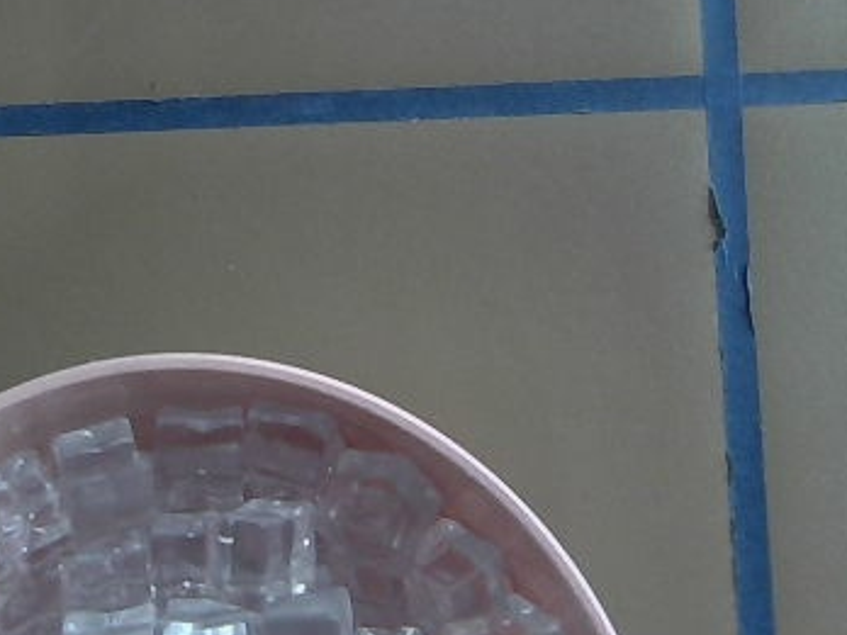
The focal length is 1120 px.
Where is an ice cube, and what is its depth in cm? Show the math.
Position in the image: (195, 439)
Edge pixels: (198, 409), (198, 509)
Size in pixels = 509 - 409 = 100 px
True size ≈ 2.7 cm
Depth = focal length * true size / size in pixels = 1120 * 2.7 / 100 = 30.2 cm
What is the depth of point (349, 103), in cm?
34.9
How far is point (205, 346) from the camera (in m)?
0.35
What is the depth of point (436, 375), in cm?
34.0
